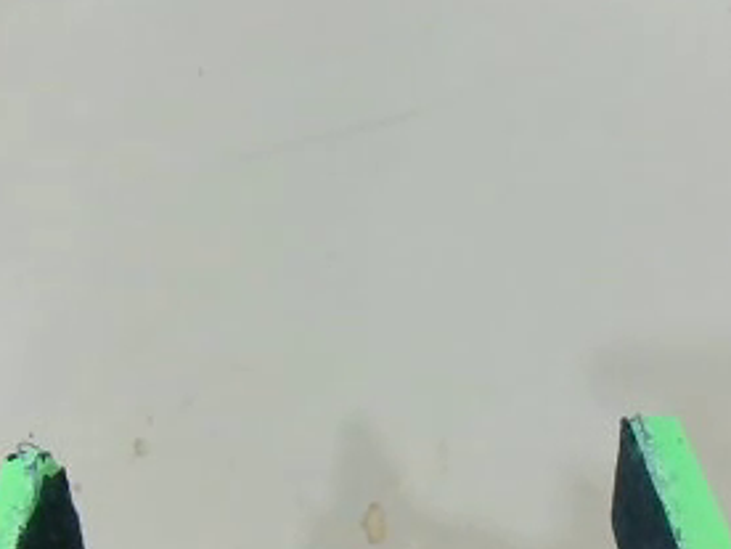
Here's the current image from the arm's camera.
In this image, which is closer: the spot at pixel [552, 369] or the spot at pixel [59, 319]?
spot at pixel [552, 369]

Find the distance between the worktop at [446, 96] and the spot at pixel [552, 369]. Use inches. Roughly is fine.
3

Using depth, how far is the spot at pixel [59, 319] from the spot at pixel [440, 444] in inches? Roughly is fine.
5

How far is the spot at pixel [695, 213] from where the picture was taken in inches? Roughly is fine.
10

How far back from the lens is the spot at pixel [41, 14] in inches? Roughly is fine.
13

